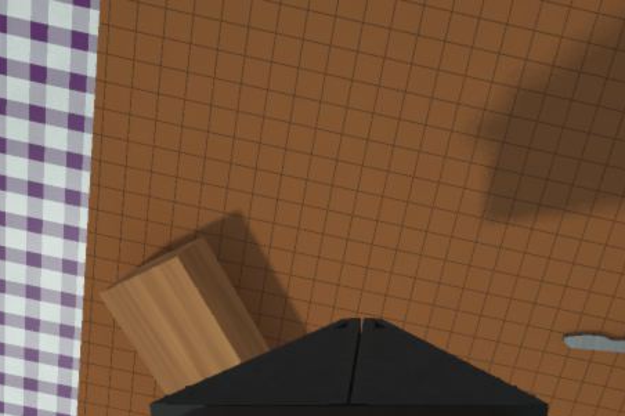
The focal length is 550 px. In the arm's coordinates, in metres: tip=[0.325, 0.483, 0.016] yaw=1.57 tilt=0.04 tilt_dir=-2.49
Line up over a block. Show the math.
Block: at (184, 317)
Where the gripper would land: (374, 268)
Gap right in the image ≈ -0.065 m
Gap up in the image ≈ -0.009 m
Image right, in the arm's axes = (cos(yaw), sin(yaw)) = (cos(1.57), sin(1.57)) = (0.001, 1.000)
Image up, in the arm's axes = (-sin(yaw), cos(yaw)) = (-1.000, 0.001)
Move = gap right · image right + gap up · image up = -0.065 · (0.001, 1.000) + (-0.009) · (-1.000, 0.001) = (0.009, -0.065) m
Goal = tip + move = (0.325, 0.483) + (0.009, -0.065) = (0.334, 0.418) m
Length of the move = √(0.009² + (-0.065)²) = 0.066 m
Lined up before the move (within 0.02 m)? 0.066 ≥ 0.02, so no
